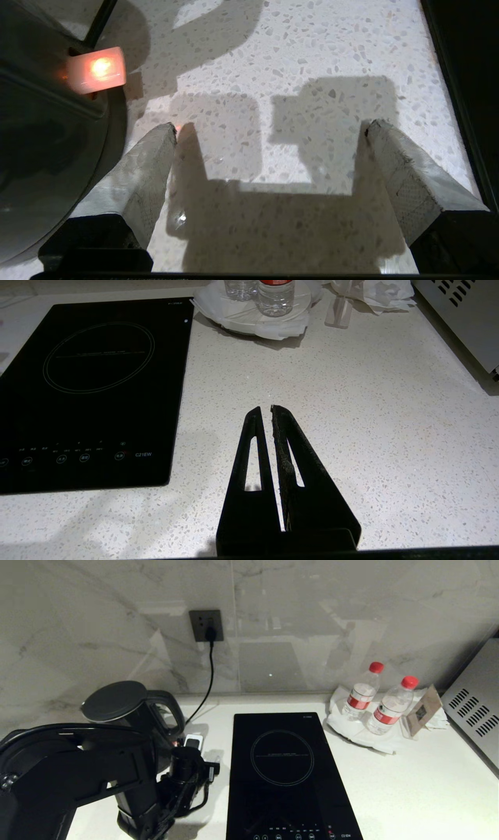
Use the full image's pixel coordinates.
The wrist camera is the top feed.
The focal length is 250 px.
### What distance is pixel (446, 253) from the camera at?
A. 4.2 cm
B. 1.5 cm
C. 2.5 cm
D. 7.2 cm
D

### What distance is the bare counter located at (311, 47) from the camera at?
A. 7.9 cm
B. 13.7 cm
B

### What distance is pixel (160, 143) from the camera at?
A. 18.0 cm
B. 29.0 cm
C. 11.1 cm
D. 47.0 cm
C

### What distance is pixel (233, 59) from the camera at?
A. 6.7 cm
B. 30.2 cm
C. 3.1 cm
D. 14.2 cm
D

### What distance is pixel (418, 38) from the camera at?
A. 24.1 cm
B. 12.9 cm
B

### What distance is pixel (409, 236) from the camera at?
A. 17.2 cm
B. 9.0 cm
B

